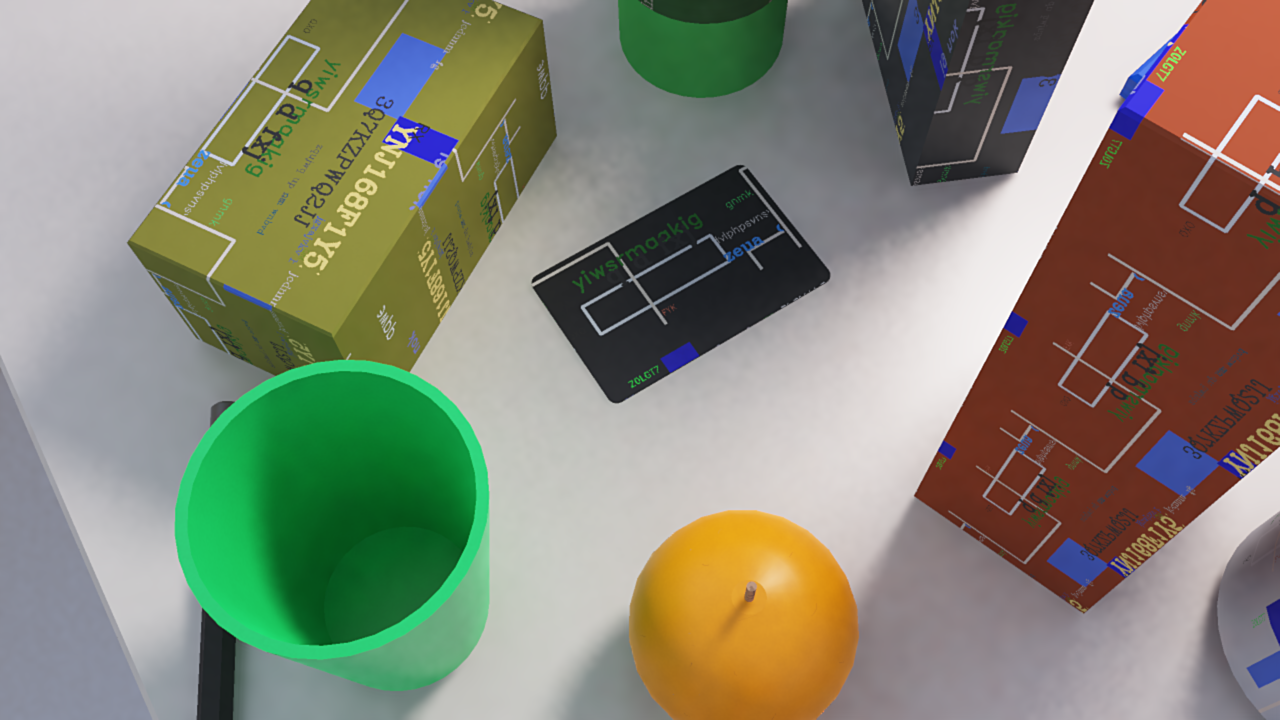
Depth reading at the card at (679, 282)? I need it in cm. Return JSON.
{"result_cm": 43.1}

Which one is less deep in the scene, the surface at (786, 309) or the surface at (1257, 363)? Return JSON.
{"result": "surface at (1257, 363)"}

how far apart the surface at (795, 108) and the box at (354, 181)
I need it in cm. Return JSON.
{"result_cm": 16.6}

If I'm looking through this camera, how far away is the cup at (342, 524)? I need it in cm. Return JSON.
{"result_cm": 37.8}

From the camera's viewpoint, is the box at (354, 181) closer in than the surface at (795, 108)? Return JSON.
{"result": true}

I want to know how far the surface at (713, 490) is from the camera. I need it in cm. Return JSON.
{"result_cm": 40.0}

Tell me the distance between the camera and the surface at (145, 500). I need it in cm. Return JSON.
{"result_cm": 40.2}

